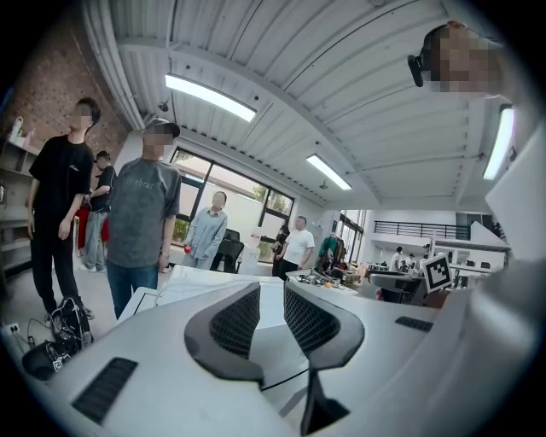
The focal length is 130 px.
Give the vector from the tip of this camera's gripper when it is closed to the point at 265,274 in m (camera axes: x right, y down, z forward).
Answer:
(-0.204, 1.431, 3.258)

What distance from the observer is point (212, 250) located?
4.841 ft

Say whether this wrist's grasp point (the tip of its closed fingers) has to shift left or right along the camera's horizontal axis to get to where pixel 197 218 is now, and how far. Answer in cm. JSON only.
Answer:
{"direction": "left", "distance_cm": 96.8}

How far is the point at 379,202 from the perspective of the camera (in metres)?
2.802

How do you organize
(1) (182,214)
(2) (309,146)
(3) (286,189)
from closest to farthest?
1. (2) (309,146)
2. (1) (182,214)
3. (3) (286,189)

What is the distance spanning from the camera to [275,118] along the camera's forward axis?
1.658m

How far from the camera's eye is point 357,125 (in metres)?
1.336

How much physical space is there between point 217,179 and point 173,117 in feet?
5.680

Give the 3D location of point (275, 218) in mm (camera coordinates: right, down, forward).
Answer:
(67, -39, 3913)

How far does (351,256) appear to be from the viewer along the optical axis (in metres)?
4.532

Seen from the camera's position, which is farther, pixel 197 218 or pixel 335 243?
pixel 335 243

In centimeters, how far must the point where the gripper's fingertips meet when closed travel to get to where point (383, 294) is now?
32.9

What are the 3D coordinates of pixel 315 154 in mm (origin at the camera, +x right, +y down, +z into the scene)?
(640, -1005, 1779)

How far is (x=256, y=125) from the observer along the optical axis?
187.5cm

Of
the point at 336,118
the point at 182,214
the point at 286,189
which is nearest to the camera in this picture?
the point at 336,118

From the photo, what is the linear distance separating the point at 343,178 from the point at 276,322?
8.237ft

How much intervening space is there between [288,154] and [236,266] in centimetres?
242.0

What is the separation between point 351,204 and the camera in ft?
11.742

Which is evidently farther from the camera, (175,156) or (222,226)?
(175,156)

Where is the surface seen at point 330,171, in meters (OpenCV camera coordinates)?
(0.985, -0.841, 2.022)

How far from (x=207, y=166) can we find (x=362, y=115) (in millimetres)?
3183

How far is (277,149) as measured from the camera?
2.441 metres

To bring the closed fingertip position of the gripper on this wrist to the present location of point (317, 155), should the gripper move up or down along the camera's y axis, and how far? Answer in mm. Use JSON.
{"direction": "up", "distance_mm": 1037}

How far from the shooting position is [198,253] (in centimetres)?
143.1

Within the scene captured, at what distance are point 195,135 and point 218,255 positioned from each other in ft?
8.583

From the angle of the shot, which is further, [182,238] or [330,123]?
[182,238]

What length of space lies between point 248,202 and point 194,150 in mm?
1866
